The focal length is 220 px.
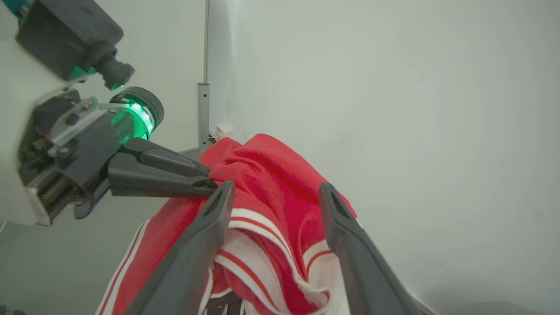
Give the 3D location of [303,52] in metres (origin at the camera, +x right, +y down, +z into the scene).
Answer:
(0.080, -0.397, 0.670)

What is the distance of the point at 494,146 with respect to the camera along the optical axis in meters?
0.388

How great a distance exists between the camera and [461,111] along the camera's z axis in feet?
1.359

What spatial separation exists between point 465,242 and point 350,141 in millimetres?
372

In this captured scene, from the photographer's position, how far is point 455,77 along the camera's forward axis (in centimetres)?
40.7

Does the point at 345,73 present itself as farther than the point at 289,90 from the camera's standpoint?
No

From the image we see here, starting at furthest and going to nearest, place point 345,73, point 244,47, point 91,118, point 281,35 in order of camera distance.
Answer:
point 244,47 → point 281,35 → point 345,73 → point 91,118

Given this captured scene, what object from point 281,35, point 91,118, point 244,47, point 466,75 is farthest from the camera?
point 244,47

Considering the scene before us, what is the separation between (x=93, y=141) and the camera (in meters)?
0.124

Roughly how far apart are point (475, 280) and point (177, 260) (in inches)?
26.39

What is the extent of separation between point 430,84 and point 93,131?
571 millimetres

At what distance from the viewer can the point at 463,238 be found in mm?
466

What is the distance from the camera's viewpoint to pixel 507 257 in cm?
41.0

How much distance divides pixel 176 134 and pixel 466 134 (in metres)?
0.872

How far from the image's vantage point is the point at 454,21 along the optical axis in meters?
0.383

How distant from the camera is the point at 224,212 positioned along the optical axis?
8.5 cm

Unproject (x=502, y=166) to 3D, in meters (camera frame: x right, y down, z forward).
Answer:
(0.436, -0.019, 0.385)

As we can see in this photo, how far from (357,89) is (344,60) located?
8.9 centimetres

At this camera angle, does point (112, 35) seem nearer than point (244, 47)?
Yes

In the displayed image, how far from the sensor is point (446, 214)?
1.580 ft

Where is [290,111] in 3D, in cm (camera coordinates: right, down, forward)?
(4.3, -23.9, 78.1)

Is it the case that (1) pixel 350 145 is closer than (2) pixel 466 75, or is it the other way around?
(2) pixel 466 75

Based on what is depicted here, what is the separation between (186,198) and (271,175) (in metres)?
0.060
